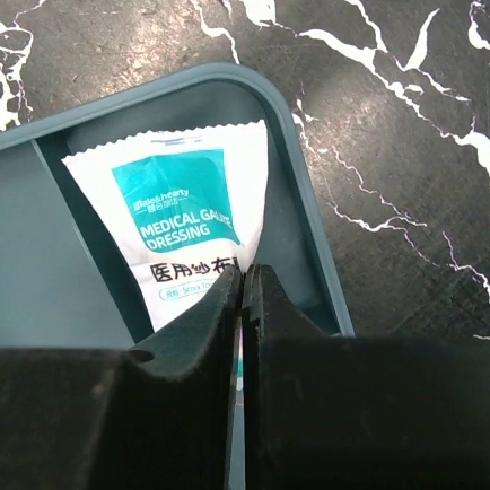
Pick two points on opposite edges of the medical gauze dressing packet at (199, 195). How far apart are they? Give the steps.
Real span ~ 5.6 cm
Edges: (116, 241), (266, 159)
Span in pixels = sqrt((266 - 116)**2 + (241 - 159)**2) = 171 px
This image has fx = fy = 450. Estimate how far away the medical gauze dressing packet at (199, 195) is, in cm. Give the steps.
Depth = focal length * real span / span in pixels = 450 * 5.6 / 171 = 14.7 cm
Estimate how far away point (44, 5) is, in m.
0.146
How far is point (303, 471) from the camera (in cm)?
3.1
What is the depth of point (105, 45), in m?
0.152
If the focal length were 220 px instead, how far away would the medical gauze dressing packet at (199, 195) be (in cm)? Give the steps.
Depth = focal length * real span / span in pixels = 220 * 5.6 / 171 = 7.2 cm
